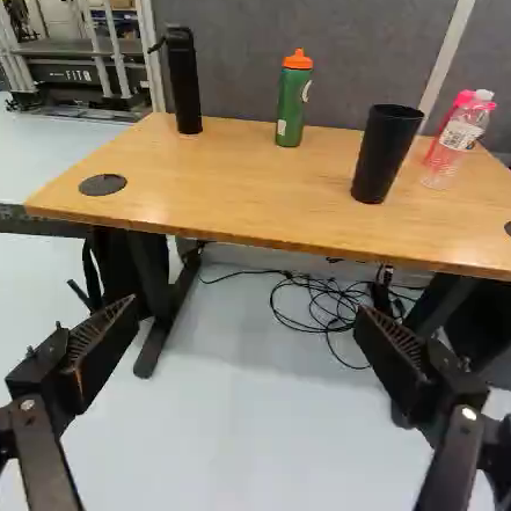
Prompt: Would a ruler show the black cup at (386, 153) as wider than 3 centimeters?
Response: yep

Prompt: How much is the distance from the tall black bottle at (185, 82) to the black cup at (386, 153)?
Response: About 51.4 centimeters.

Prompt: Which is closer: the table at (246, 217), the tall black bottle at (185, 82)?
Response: Looks like the table.

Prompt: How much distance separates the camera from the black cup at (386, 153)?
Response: About 46.1 centimeters.

